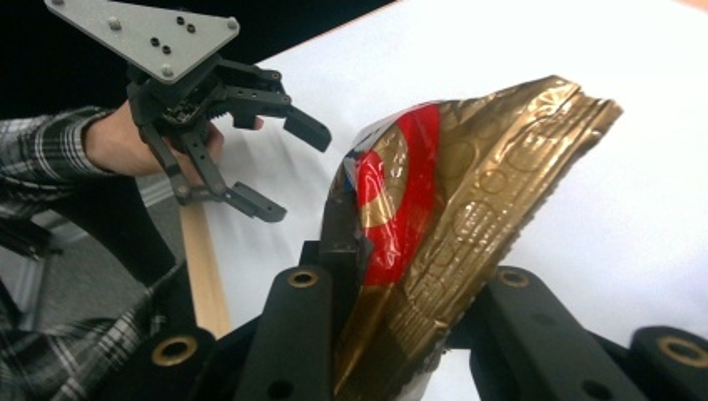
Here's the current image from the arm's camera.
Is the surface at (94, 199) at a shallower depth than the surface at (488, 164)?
No.
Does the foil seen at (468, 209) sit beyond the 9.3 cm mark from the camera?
No.
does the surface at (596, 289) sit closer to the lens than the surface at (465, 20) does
Yes.
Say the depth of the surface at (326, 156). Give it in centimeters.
33.4
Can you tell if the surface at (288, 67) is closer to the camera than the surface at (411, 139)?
No.
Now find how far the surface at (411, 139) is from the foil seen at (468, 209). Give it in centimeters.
2.2
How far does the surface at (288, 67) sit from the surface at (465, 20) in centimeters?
20.8
